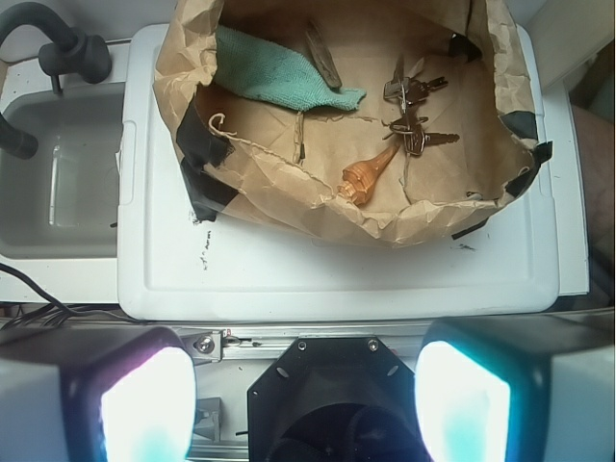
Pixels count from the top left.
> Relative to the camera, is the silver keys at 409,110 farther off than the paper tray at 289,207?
Yes.
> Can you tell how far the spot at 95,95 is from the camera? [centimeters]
32.9 cm.
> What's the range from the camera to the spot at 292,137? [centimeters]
29.5 cm.
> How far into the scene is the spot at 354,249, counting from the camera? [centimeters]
28.5 cm.
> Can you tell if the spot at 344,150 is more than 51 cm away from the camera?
No.
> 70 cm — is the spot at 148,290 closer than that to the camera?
Yes.
